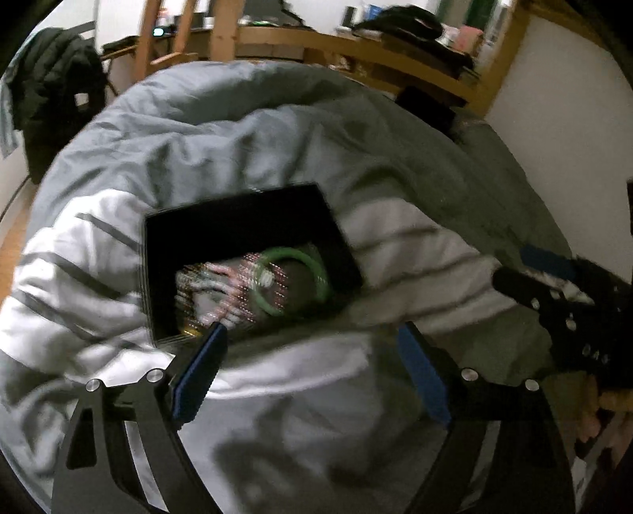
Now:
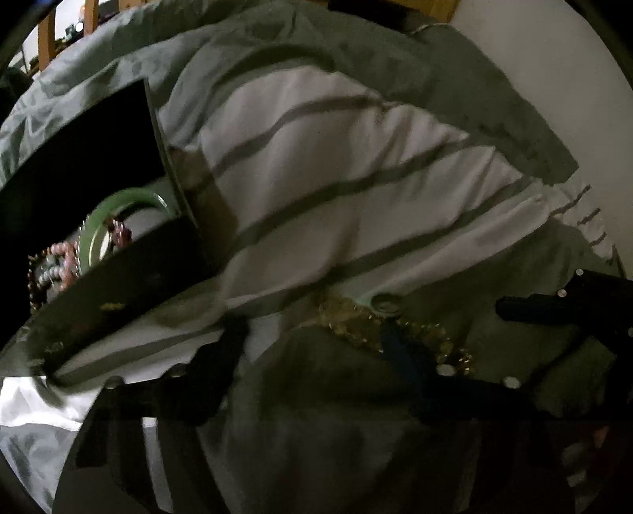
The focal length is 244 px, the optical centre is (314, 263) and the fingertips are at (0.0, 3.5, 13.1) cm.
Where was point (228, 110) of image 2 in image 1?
[357, 218]
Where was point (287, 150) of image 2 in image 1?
[391, 256]
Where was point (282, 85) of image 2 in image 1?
[387, 212]
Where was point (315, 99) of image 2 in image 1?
[407, 229]
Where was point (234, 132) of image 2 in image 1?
[361, 235]
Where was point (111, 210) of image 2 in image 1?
[275, 258]
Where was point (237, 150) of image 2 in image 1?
[364, 247]
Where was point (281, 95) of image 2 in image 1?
[387, 219]
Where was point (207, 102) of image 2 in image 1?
[338, 201]
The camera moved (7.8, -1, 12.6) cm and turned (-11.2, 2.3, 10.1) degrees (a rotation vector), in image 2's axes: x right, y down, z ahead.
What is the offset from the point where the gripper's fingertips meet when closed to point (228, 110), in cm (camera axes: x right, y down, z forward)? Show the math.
In image 1: (357, 218)
Lens distortion: too large to triangulate
Depth by eye: about 12.6 cm
Right of the camera: about -5.4 cm
Down from the camera: about -9.7 cm
From the fingertips = (right, down, depth) - fingertips = (-5.4, -9.7, 12.6) - (0.0, 3.5, 13.1) = (-5.4, -13.2, -0.5) cm
If I closed now, would that point be between the fingertips? no
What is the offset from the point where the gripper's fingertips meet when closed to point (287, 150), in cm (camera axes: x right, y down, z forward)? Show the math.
In image 1: (391, 256)
Lens distortion: too large to triangulate
Depth by eye: about 11.7 cm
Right of the camera: about -1.4 cm
Down from the camera: about -5.9 cm
From the fingertips = (right, down, depth) - fingertips = (-1.4, -5.9, 11.7) - (0.0, 3.5, 13.1) = (-1.4, -9.4, -1.4) cm
If I closed now, would that point be between the fingertips? no
